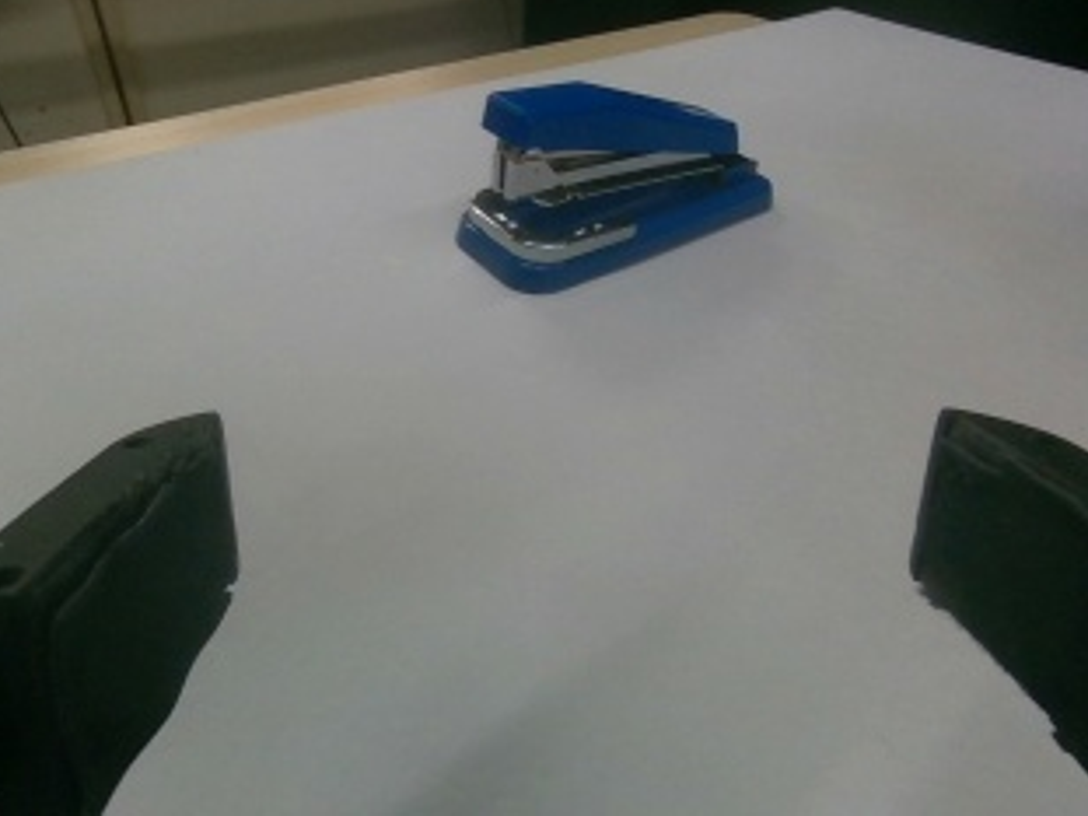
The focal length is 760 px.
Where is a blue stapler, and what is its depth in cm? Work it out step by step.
Pixel: (624, 176)
Edges: (615, 89), (615, 267)
Size in pixels = 267 - 89 = 178 px
Real size ~ 6.4 cm
Distance = focal length * real size / size in pixels = 760 * 6.4 / 178 = 27.3 cm
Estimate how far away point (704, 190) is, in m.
0.310
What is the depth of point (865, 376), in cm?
23.8
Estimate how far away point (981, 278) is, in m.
0.285
